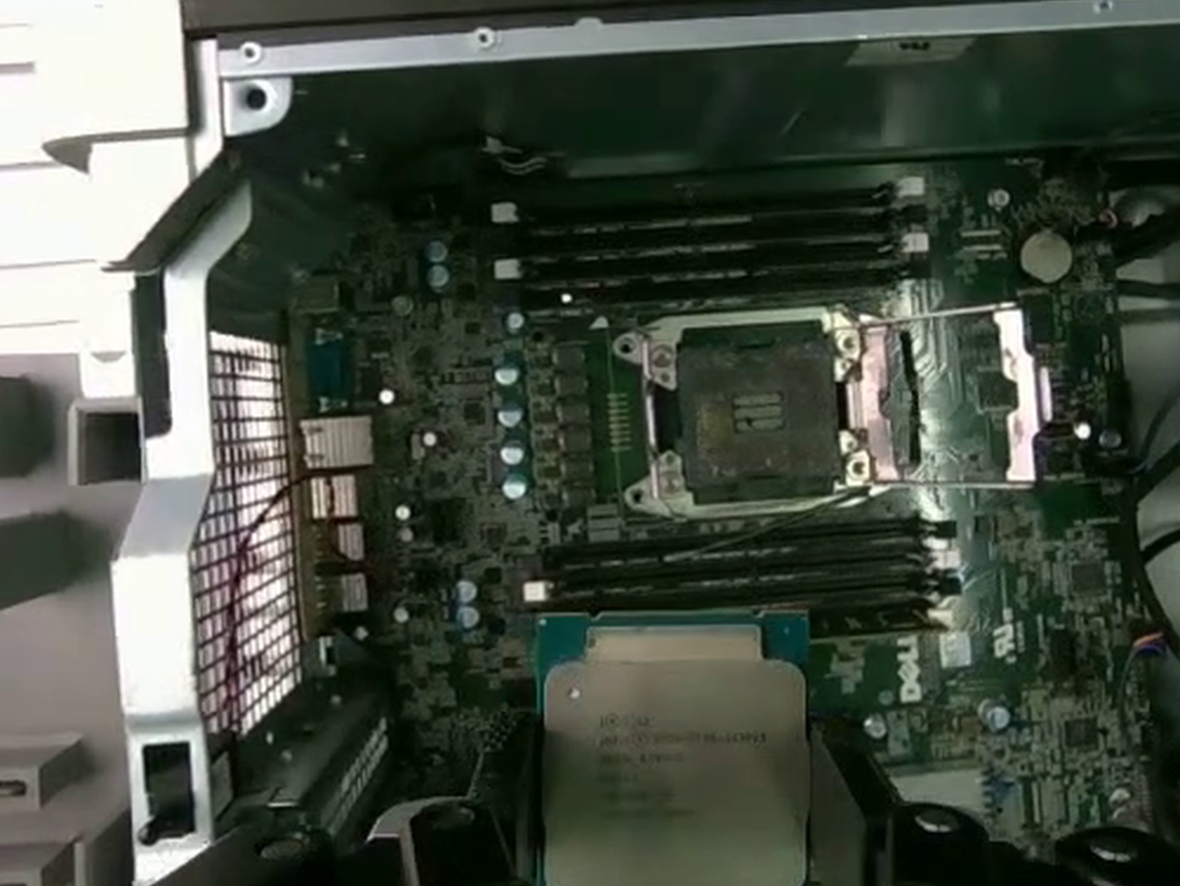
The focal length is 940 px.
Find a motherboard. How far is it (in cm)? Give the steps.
Position in the image: (823, 394)
Endpoints: (308, 506), (1113, 502)
Size in pixels = √((1113 − 308)² + (506 − 502)²) = 805 px
Real size ≈ 29.6 cm
Depth = focal length × real size ÷ size in pixels = 940 × 29.6 ÷ 805 = 34.6 cm
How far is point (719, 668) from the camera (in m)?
0.151
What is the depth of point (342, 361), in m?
0.340
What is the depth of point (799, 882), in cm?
15.0
